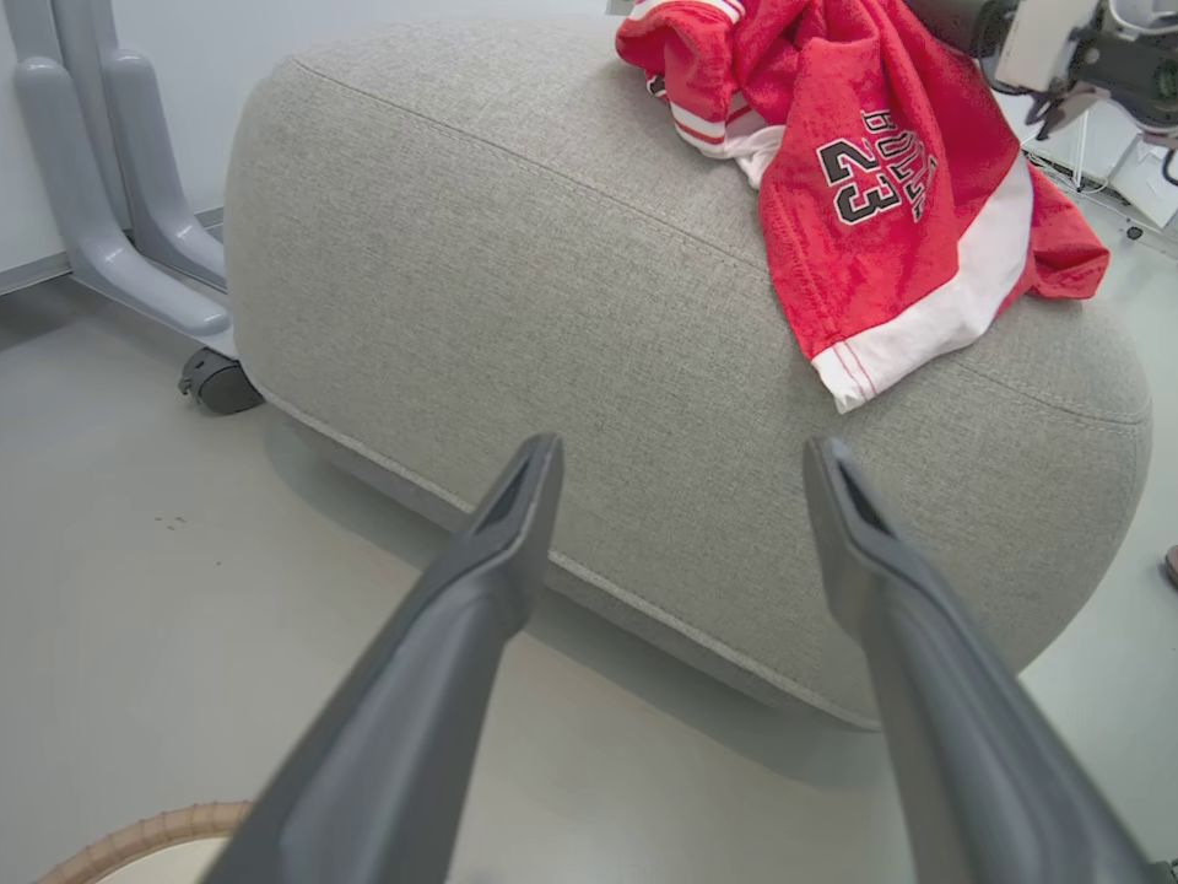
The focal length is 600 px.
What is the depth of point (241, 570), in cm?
42.1
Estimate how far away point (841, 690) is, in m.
0.344
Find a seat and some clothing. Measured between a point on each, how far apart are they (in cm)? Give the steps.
Seat: at (519, 269), depth ≈ 28.7 cm
Clothing: at (897, 222), depth ≈ 26.4 cm
Difference across the image ≈ 17.2 cm
Depth difference = 28.7 − 26.4 = 2.3 cm
Total distance = √(difference across the image² + depth difference²) = √(17.2² + 2.3²) = 17.4 cm
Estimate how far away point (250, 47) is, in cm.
57.4
